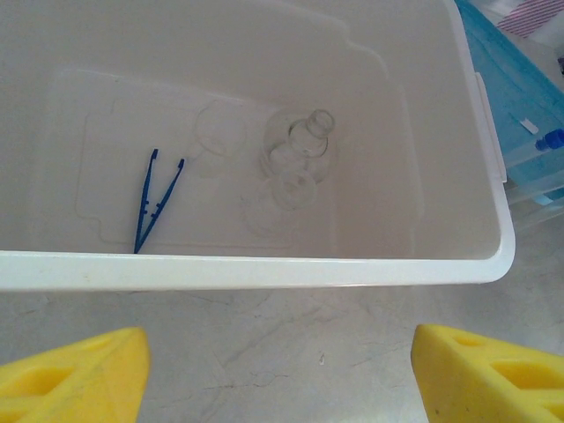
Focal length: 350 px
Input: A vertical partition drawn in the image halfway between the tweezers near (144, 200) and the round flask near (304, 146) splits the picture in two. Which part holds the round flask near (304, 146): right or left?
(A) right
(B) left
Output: A
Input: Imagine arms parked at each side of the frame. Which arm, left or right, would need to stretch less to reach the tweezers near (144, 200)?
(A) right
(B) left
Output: B
